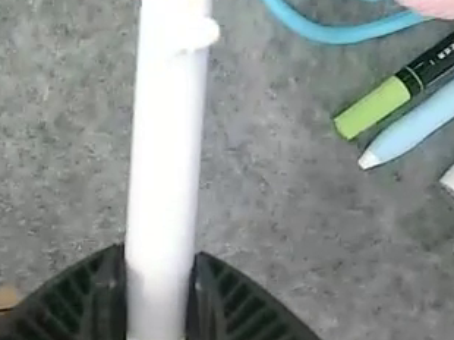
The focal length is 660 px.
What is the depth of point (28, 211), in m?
0.226
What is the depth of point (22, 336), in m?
0.099
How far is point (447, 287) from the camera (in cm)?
25.1
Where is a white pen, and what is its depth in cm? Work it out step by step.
Position in the image: (173, 35)
Edge pixels: (133, 112), (202, 116)
Apparent span = √((202 − 133)² + (116 − 112)²) = 69 px
Actual span ≈ 1.2 cm
Distance from the camera = focal length × actual span / apparent span = 660 × 1.2 / 69 = 11.5 cm
